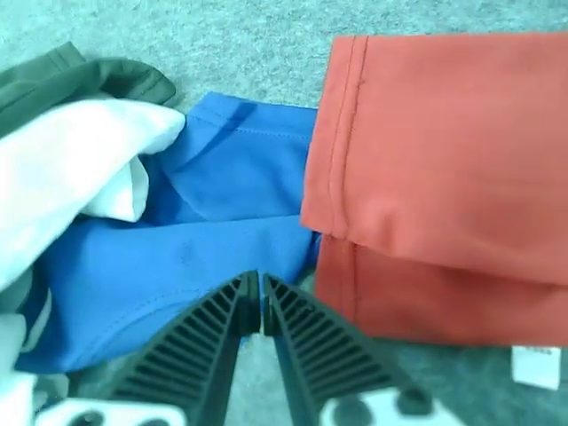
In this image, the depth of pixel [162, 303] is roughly 0.16 m.
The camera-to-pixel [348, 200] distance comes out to 0.17 m.
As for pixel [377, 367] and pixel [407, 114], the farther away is pixel [407, 114].
